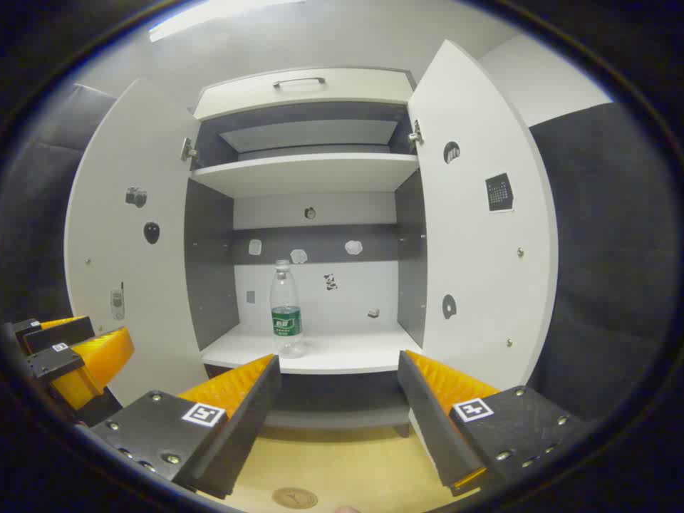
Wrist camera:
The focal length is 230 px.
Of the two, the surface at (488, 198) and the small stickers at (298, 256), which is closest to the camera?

I'd say the surface at (488, 198).

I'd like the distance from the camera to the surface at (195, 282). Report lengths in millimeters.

Estimated at 421 mm.

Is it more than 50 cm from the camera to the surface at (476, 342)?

nope

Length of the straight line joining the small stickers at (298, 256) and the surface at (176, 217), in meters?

Approximately 0.37 m.

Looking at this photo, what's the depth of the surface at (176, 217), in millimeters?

Depth: 339 mm.

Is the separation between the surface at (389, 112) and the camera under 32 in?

yep

